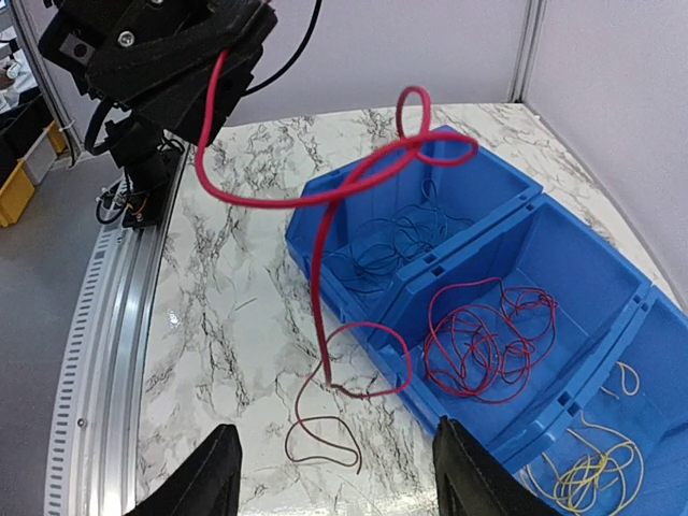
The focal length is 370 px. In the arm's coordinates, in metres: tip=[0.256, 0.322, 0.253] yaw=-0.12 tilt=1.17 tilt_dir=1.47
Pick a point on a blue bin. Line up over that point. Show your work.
Blue bin: pixel (543, 247)
Spot straight below the gripper: (347, 497)
Error right in the picture ~ 0.225 m
Error up in the picture ~ 0.226 m
Picture right, in the arm's axes = (cos(yaw), sin(yaw)) = (cos(-0.12), sin(-0.12)) = (0.993, -0.120)
Picture up, in the arm's axes = (-sin(yaw), cos(yaw)) = (0.120, 0.993)
Move = error right * picture right + error up * picture up = 0.225 * (0.993, -0.120) + 0.226 * (0.120, 0.993) = (0.251, 0.197) m
Goal = tip + move = (0.256, 0.322) + (0.251, 0.197) = (0.507, 0.519) m
Distance to move = sqrt(0.251**2 + 0.197**2) = 0.319 m
Lined up before the move (within 0.02 m)? 0.319 >= 0.02, so no
